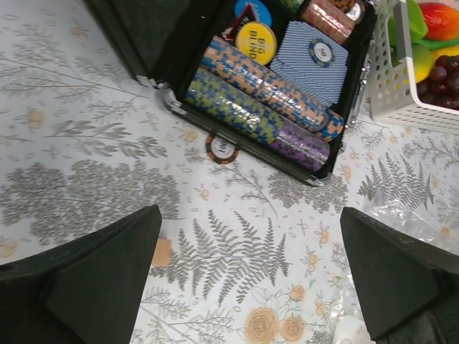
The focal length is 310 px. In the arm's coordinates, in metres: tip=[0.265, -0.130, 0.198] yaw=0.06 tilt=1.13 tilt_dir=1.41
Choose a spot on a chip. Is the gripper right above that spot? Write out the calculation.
Chip: pixel (221, 150)
Spot straight below the gripper: (175, 227)
Offset right in the image: about 0.047 m
Offset up in the image: about 0.086 m
Image right, in the arm's axes = (cos(yaw), sin(yaw)) = (cos(0.06), sin(0.06)) = (0.998, 0.060)
Image up, in the arm's axes = (-sin(yaw), cos(yaw)) = (-0.060, 0.998)
Move = offset right * image right + offset up * image up = 0.047 * (0.998, 0.060) + 0.086 * (-0.060, 0.998) = (0.042, 0.089) m
Target = tip + move = (0.265, -0.130) + (0.042, 0.089) = (0.307, -0.041) m
Length of the move = sqrt(0.042^2 + 0.089^2) = 0.098 m
Lined up (within 0.02 m)? 0.098 >= 0.02, so no
